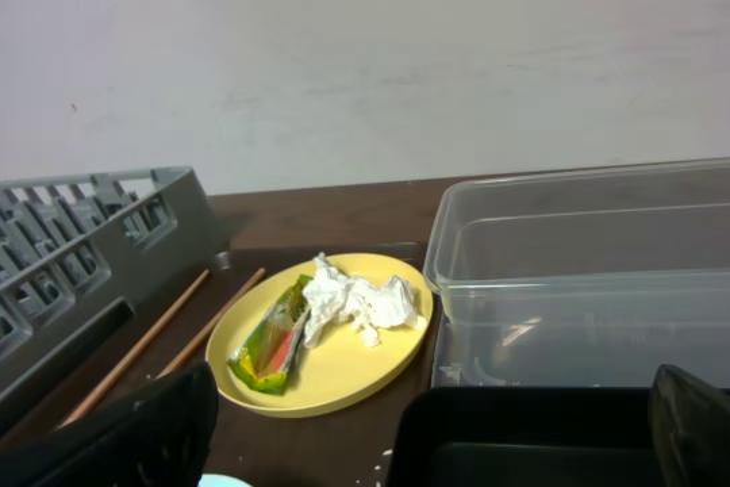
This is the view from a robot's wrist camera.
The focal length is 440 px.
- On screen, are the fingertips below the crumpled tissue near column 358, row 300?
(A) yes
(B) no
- A
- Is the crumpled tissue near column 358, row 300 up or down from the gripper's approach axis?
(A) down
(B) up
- A
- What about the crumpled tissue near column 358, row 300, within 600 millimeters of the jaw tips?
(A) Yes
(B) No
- A
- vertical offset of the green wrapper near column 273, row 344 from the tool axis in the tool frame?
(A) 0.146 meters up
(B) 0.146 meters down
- B
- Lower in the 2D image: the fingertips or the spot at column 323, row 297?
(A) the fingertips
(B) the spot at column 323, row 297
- A
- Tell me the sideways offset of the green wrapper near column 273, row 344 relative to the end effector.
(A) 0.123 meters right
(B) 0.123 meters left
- B
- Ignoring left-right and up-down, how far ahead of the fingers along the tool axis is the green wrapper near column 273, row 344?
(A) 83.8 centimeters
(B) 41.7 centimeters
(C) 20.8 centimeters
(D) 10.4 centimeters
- C
